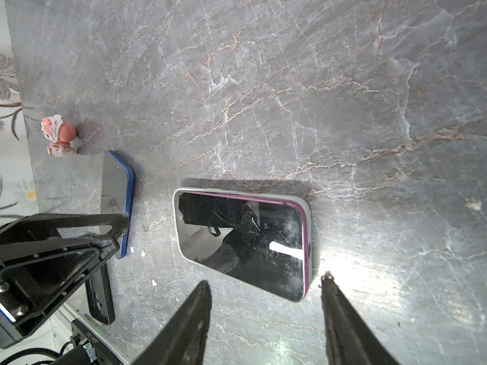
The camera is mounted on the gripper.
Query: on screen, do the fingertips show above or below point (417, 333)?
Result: above
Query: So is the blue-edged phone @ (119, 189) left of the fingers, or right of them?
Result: left
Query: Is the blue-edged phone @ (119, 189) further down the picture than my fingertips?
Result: no
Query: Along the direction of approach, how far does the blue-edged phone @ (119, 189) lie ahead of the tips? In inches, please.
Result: 7.3 in
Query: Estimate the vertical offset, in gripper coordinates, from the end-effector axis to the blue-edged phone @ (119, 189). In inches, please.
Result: 2.2 in down
